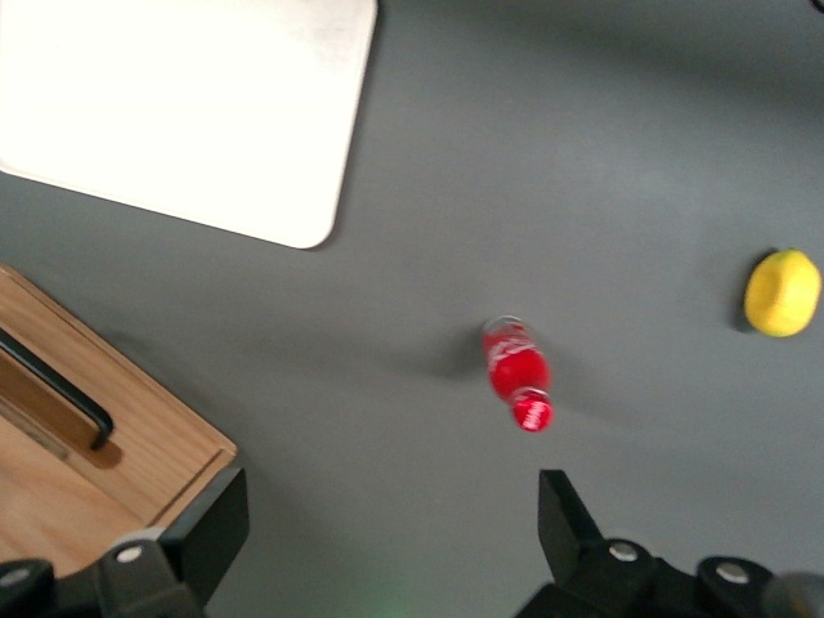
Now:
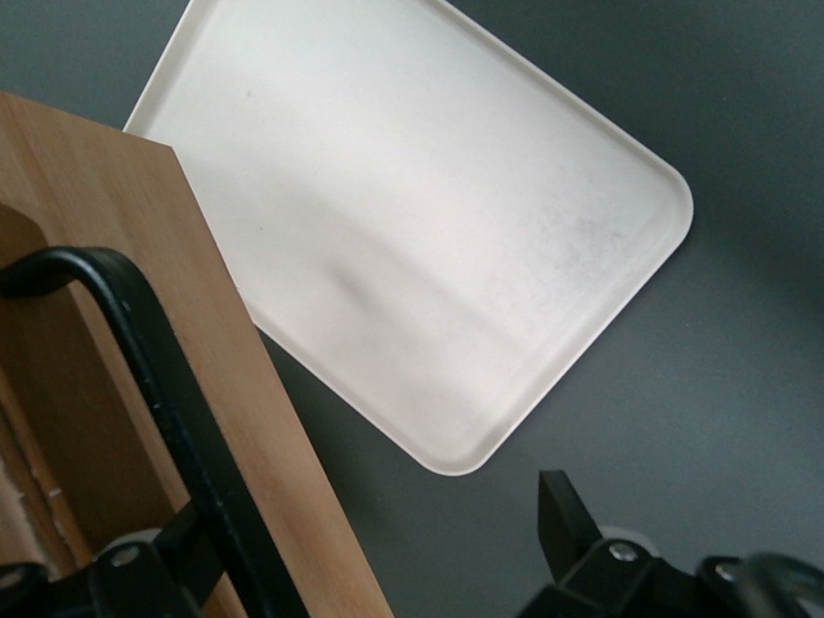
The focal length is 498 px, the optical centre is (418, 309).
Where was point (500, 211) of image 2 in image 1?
[261, 49]
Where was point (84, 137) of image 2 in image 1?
out of view
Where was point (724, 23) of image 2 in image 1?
out of view
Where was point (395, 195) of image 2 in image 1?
[190, 69]
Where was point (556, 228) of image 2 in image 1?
[301, 43]
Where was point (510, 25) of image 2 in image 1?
out of view
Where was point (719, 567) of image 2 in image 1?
on the gripper
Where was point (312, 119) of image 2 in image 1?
[109, 41]
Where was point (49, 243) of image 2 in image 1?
out of view
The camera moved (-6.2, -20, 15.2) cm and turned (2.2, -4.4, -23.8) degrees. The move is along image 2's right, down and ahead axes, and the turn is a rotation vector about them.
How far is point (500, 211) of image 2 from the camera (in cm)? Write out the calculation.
Match in image 1: (261, 49)
Lens distortion: small
Without the rotation = (261, 49) rotated by (-2.2, 4.4, 23.8) degrees = (413, 44)
Disparity in y = 44 − 211 = -167 px
Pixels from centre = 44 − 309 = -265 px
Depth = (focal length × move down − pixels from centre × move ahead) / disparity = (498 × (-20) − (-265) × 15.2) / (-167) = (-9960 − (-4028)) / (-167) = -5932 / (-167) = 35.5 cm
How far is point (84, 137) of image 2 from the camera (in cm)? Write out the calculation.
Match in image 1: out of view, so can't triangulate
Depth by eye ≈ 17.4 cm
